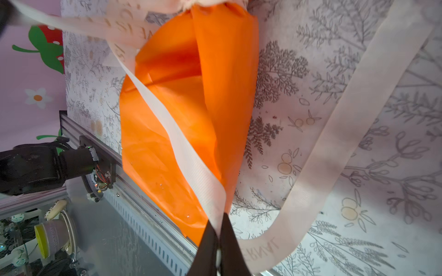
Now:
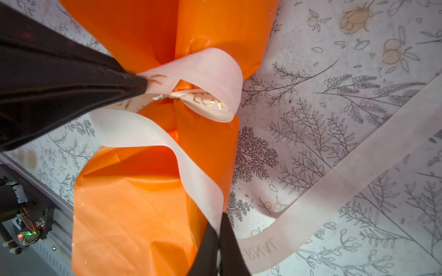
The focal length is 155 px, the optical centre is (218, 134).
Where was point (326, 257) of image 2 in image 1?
[376, 170]
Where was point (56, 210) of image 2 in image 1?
[117, 166]
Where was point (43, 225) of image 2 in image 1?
[109, 177]
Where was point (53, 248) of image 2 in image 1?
[117, 195]
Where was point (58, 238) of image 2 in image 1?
[120, 187]
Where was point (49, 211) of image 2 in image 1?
[113, 165]
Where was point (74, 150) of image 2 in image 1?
hidden
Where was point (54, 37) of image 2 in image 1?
moved
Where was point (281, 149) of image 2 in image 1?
[312, 54]
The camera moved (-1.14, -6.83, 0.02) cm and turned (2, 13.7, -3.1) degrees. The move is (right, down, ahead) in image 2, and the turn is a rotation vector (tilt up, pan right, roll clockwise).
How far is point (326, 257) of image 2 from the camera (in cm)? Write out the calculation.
Same point in image 1: (376, 170)
Lens distortion: small, but non-square pixels can throw off triangulation
Depth ≈ 13.9 cm
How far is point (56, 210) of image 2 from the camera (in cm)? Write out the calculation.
Same point in image 1: (117, 166)
Lens distortion: small
With the camera's turn undone = (117, 166) rotated by (-2, -13.7, 3.1) degrees = (49, 172)
Parallax in y = 172 − 210 = -38 px
Pixels from centre = 172 − 134 = 38 px
Depth = (focal length × move down − pixels from centre × move ahead) / parallax = (155 × (-6.83) − 38 × 0.02) / (-38) = (-1058.65 − 0.76) / (-38) = -1059.41 / (-38) = 27.9 cm
